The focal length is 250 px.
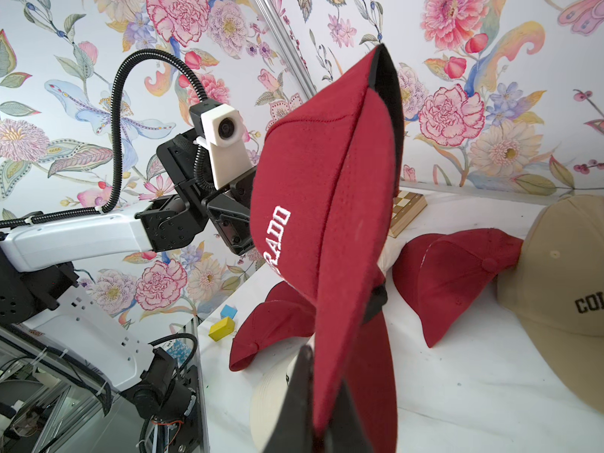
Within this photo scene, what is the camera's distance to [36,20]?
0.592 meters

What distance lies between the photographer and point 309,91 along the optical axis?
0.863 meters

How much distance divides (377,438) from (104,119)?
2.819 ft

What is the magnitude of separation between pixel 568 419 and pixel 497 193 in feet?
1.286

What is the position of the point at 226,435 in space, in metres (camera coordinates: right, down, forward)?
(-0.135, 0.353, 0.483)

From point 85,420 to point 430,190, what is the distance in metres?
1.155

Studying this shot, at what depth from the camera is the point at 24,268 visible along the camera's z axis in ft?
1.135

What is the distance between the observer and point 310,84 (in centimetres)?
85.0

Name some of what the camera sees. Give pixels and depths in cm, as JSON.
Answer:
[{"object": "blue block", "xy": [228, 312], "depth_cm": 74.7}]

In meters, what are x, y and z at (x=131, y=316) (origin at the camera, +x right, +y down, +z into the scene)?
(-0.512, 0.251, 0.807)

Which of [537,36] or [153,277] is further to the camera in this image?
[153,277]

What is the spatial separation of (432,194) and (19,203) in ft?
3.323

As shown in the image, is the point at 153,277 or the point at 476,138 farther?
the point at 153,277

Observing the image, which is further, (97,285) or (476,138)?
(97,285)

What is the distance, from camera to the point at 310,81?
0.844 meters

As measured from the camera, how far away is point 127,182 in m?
0.727

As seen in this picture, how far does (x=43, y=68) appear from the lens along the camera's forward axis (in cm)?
61.5

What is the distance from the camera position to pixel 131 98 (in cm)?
68.9
